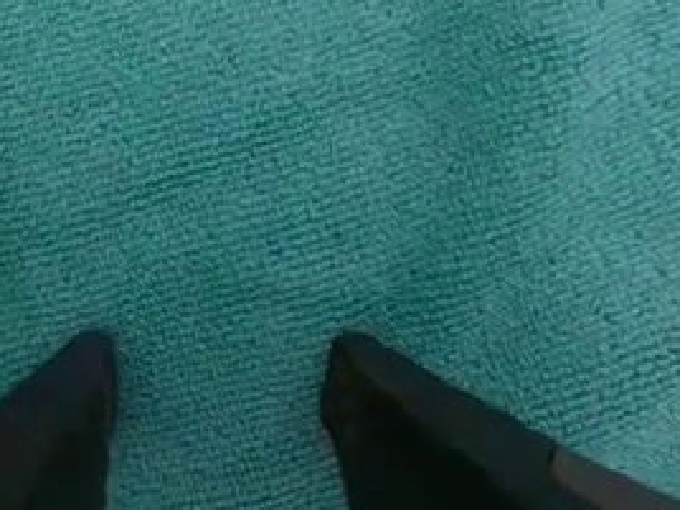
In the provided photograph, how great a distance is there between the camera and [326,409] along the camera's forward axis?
0.366ft

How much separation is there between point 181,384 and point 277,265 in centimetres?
2.0

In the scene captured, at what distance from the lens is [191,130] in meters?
0.106

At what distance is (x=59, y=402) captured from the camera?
79mm

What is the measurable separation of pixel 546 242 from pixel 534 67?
0.074 feet

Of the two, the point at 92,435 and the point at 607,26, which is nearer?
the point at 92,435

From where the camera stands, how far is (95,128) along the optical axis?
4.05 inches

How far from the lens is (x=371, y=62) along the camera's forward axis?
110mm

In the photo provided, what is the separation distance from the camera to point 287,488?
0.109 m

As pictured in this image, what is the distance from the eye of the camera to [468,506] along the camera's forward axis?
0.076 metres

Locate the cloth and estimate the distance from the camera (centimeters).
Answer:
(414, 85), 11.1 centimeters

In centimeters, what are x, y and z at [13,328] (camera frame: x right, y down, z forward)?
(-4.1, 1.0, 10.0)

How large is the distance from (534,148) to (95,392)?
0.064 meters

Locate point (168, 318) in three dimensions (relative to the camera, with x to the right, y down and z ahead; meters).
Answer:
(-0.022, 0.008, 0.106)

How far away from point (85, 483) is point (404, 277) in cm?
5.0

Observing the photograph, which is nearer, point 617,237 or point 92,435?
point 92,435

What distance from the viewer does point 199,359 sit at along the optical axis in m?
0.107
